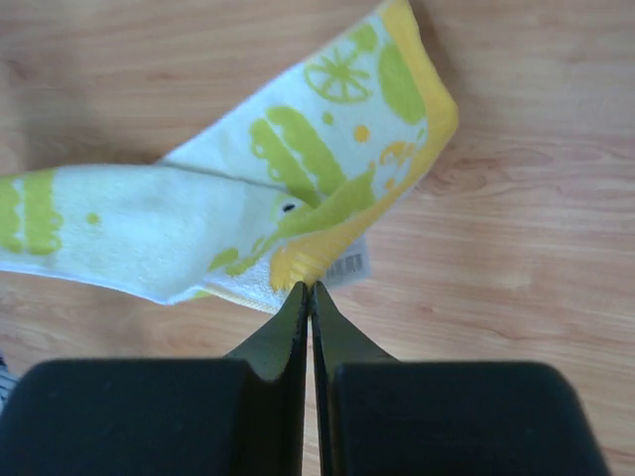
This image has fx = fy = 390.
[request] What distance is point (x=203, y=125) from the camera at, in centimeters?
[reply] It's roughly 31.5 centimeters from the lens.
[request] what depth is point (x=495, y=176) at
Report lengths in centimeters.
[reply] The camera is 24.1 centimeters from point (x=495, y=176).
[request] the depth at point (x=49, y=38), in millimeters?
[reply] About 348 millimeters.
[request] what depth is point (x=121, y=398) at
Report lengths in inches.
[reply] Estimated at 1.2 inches.
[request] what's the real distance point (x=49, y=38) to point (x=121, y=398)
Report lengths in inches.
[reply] Roughly 17.2 inches in a straight line.
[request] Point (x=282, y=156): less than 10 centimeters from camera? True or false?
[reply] False.
